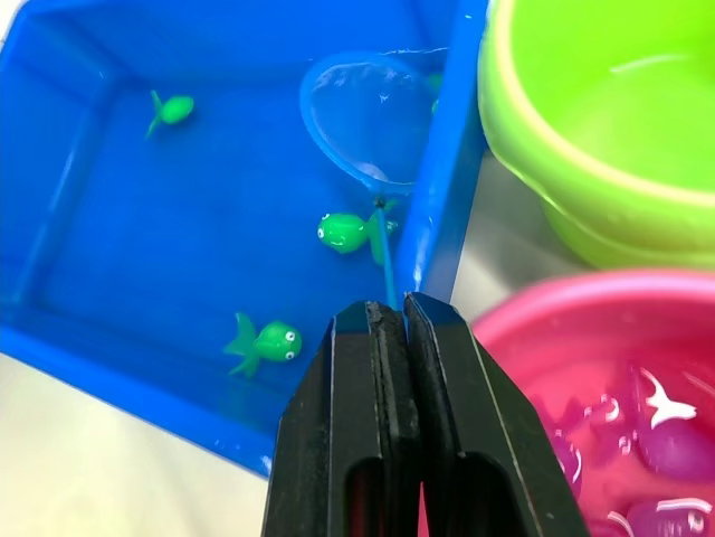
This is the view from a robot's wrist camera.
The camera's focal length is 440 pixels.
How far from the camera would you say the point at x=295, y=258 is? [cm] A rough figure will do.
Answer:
21cm
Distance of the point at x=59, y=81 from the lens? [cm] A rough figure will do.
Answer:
28cm
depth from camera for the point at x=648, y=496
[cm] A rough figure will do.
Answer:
14cm
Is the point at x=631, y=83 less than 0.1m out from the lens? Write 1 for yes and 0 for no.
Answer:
0
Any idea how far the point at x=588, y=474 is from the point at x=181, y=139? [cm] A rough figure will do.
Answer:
27cm
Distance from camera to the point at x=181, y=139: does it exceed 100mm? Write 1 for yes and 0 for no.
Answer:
1
